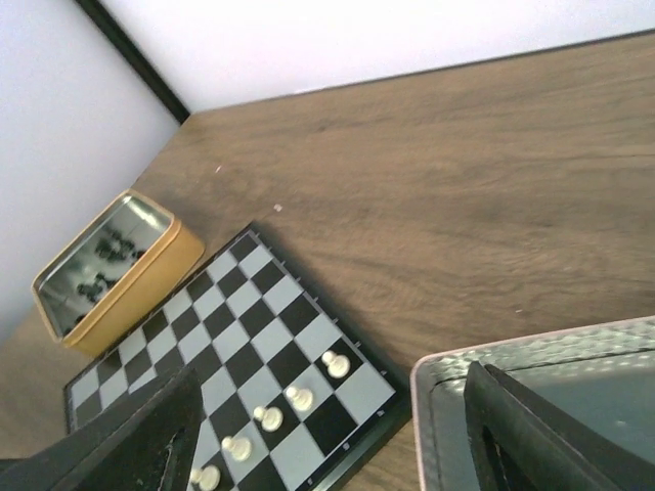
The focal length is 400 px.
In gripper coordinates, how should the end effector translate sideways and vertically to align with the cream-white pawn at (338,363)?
It's 0.2 in right and 5.3 in down.

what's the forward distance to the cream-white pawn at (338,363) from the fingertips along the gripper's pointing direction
That'd be 6.3 in.

